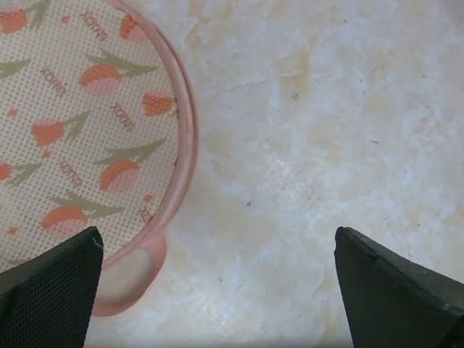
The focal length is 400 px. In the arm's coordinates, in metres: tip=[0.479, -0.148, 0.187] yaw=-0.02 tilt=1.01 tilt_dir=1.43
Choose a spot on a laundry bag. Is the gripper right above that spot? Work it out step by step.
Laundry bag: at (9, 133)
Going straight down, the gripper lands at: (180, 238)
Gap right in the image ≈ -0.119 m
Gap up in the image ≈ 0.072 m
Image right, in the arm's axes = (cos(yaw), sin(yaw)) = (cos(-0.02), sin(-0.02)) = (1.000, -0.020)
Image up, in the arm's axes = (-sin(yaw), cos(yaw)) = (0.020, 1.000)
Move = gap right · image right + gap up · image up = -0.119 · (1.000, -0.020) + 0.072 · (0.020, 1.000) = (-0.118, 0.074) m
Target = tip + move = (0.479, -0.148) + (-0.118, 0.074) = (0.361, -0.074) m
Length of the move = √((-0.118)² + 0.074²) = 0.139 m
Lined up (within 0.02 m)? 0.139 ≥ 0.02, so no
